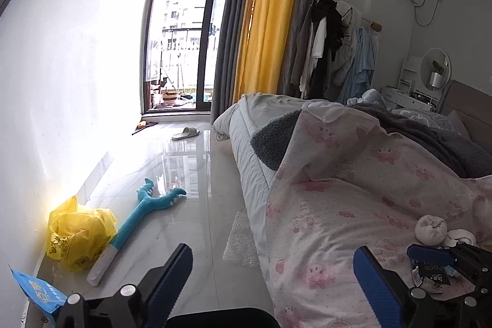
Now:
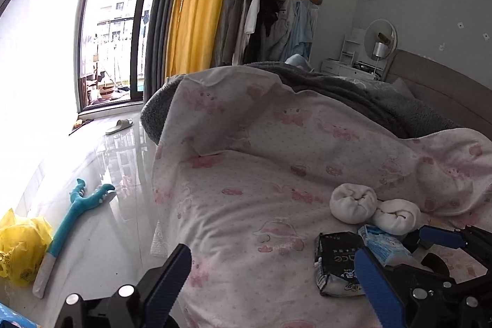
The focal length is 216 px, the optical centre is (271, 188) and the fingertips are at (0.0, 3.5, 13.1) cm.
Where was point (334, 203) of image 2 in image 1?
[420, 229]
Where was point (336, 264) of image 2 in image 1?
[427, 271]
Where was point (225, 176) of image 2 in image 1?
[337, 200]
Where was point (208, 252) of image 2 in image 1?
[333, 261]
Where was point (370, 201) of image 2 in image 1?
[443, 229]
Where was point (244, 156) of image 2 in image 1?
[348, 185]
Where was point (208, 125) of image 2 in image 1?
[326, 157]
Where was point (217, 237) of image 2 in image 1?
[341, 250]
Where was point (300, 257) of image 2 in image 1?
[401, 266]
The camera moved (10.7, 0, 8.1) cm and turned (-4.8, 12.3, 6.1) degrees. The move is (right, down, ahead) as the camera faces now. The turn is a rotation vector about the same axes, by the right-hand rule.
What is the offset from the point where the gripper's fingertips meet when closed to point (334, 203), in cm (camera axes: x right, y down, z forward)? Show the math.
In image 1: (420, 229)
Lens distortion: too large to triangulate
Estimated depth ≈ 27.1 cm
Right of the camera ≈ 8.2 cm
Down from the camera ≈ 2.0 cm
Offset = (right, down, depth) - fingertips = (8.2, 2.0, 27.1) - (0.0, 3.5, 13.1) = (8.2, -1.5, 14.0) cm
Is that point where the fingertips would close? no
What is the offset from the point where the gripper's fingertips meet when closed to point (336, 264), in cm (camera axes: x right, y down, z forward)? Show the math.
In image 1: (427, 271)
Lens distortion: too large to triangulate
Estimated depth ≈ 19.0 cm
Right of the camera ≈ 6.2 cm
Down from the camera ≈ 7.2 cm
Offset = (right, down, depth) - fingertips = (6.2, 7.2, 19.0) - (0.0, 3.5, 13.1) = (6.2, 3.7, 5.9) cm
Is that point where the fingertips would close? no
